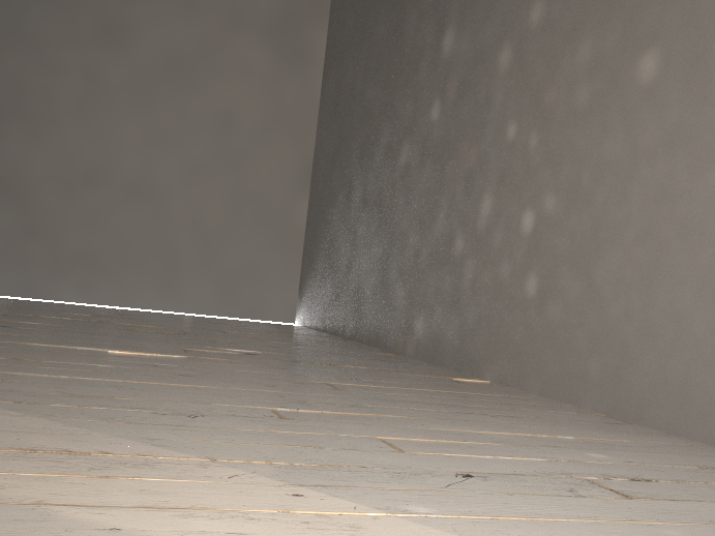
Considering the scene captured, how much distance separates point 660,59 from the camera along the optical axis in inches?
112

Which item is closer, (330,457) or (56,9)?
(330,457)

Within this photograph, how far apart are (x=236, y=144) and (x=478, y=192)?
9.26 ft

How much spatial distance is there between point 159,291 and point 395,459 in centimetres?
468

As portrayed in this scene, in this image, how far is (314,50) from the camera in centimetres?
652

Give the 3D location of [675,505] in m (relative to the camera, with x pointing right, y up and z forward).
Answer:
(0.56, -0.42, 1.63)

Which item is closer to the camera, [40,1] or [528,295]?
[528,295]

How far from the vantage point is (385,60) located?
5273 mm

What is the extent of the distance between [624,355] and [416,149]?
2.08 meters

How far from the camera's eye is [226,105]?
6327 millimetres

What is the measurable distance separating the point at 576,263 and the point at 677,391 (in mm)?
680

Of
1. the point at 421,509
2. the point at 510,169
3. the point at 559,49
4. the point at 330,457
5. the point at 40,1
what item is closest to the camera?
the point at 421,509

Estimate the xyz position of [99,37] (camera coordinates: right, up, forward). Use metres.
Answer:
(-1.72, 1.54, 6.04)

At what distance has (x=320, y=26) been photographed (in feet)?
21.4

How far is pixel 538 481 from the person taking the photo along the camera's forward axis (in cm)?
170

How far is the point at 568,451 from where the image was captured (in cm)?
209

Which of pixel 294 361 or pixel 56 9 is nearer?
pixel 294 361

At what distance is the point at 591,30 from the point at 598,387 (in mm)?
1252

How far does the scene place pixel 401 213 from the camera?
476cm

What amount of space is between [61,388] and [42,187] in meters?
4.10

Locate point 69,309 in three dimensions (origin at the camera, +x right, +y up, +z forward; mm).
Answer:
(-1647, -240, 5205)

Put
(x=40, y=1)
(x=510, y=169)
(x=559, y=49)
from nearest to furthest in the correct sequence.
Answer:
(x=559, y=49) < (x=510, y=169) < (x=40, y=1)

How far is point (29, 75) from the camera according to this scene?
5.90m
